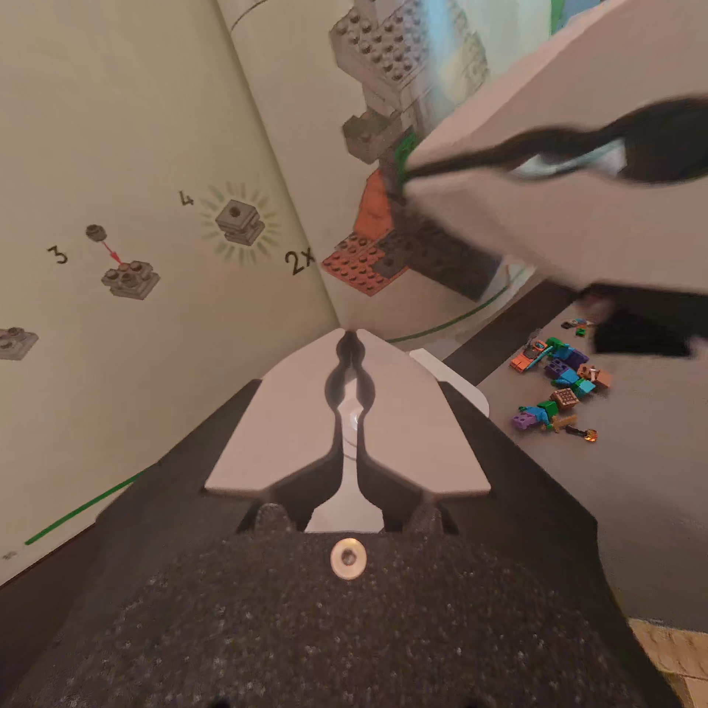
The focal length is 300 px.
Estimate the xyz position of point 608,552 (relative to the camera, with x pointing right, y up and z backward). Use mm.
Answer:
(200, -156, -234)

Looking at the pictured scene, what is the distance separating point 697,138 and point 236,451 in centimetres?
12.3

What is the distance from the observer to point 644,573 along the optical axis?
0.224 m

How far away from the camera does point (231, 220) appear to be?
4.33 inches

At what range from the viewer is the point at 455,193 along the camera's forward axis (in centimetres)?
7.6

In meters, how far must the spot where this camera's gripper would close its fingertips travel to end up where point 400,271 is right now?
0.041

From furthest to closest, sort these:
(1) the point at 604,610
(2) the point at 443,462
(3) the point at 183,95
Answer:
(3) the point at 183,95 → (2) the point at 443,462 → (1) the point at 604,610

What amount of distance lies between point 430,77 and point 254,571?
133 millimetres

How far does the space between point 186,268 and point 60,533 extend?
0.363m

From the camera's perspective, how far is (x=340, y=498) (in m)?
0.280

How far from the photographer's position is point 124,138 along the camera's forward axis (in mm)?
92

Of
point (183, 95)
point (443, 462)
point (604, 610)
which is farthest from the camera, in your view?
point (183, 95)

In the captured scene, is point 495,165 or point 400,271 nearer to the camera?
point 495,165

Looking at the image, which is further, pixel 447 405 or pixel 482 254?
pixel 482 254

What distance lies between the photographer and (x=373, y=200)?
0.344ft

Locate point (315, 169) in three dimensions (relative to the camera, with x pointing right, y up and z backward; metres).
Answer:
(-0.013, 0.063, -0.101)

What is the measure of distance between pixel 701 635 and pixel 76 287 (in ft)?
0.991

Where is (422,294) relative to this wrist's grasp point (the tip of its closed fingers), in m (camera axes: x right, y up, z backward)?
(0.029, 0.015, 0.024)

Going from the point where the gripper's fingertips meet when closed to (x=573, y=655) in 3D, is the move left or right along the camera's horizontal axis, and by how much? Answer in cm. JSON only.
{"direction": "right", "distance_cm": 3.1}

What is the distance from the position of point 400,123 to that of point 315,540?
0.116 m

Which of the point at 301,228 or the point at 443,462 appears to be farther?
the point at 301,228

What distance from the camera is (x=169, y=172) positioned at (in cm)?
9.9

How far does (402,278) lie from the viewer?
117mm

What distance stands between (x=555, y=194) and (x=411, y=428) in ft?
0.212

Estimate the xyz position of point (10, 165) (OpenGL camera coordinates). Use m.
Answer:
(-0.099, 0.054, -0.086)

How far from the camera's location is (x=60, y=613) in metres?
0.259

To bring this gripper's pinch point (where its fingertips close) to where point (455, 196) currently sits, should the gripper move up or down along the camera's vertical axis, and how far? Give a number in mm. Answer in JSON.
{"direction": "up", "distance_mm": 31}
